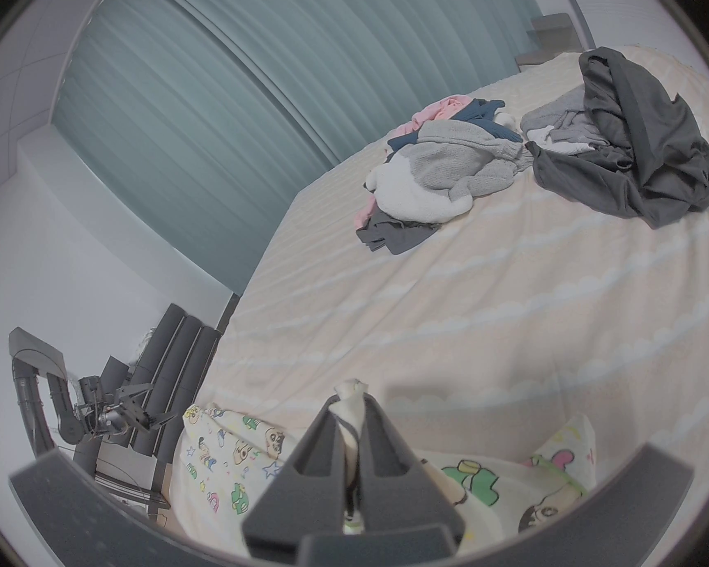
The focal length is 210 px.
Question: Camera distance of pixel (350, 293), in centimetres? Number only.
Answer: 34

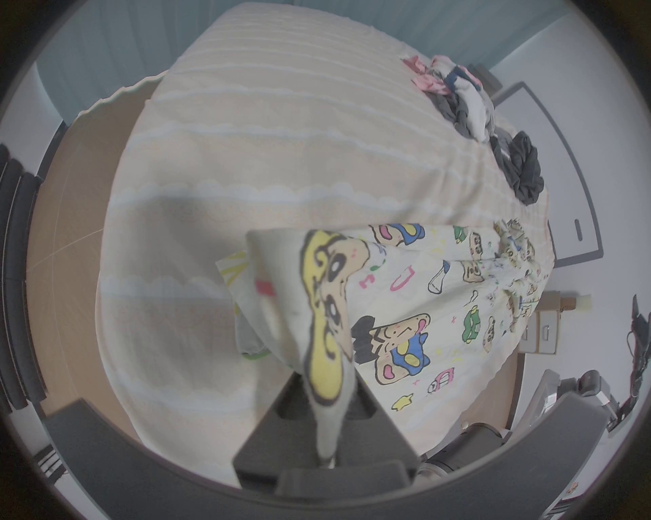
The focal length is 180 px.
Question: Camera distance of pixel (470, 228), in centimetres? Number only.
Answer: 19

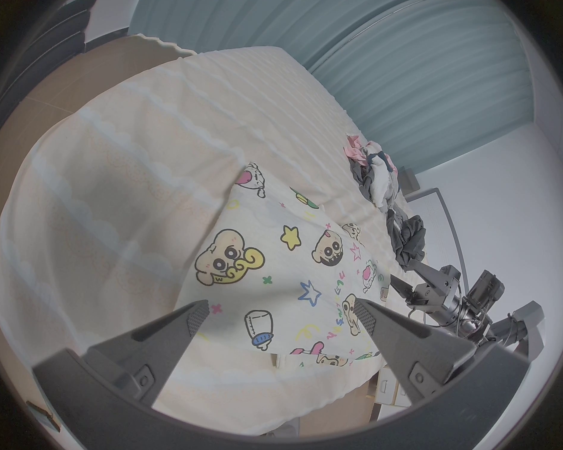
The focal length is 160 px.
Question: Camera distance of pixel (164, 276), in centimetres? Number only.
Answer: 10

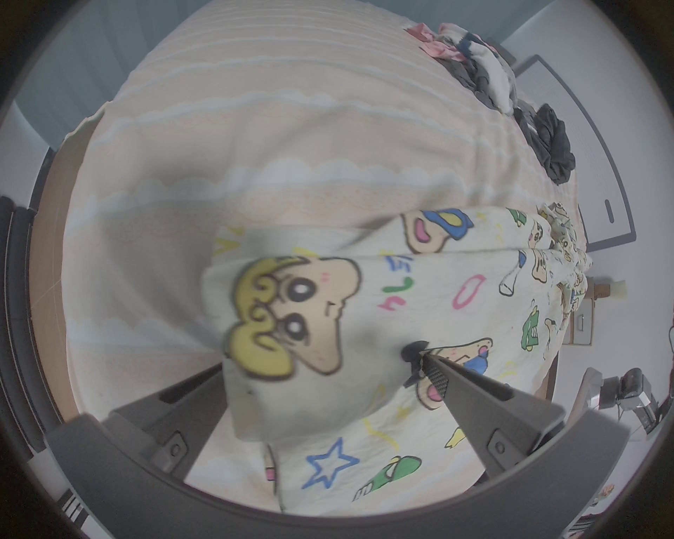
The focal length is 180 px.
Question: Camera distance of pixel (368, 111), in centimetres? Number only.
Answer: 12

